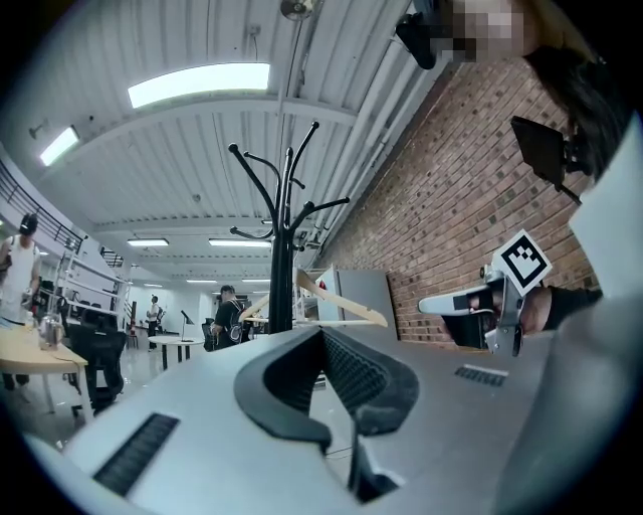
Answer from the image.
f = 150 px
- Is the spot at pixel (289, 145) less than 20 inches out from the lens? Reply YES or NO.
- NO.
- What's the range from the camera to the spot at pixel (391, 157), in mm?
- 1311 millimetres.
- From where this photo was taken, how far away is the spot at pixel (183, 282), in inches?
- 147.4 inches.
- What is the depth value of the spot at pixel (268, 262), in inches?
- 156.3 inches.
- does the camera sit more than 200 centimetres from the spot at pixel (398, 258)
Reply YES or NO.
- NO.
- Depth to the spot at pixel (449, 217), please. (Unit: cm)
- 81.5 centimetres.
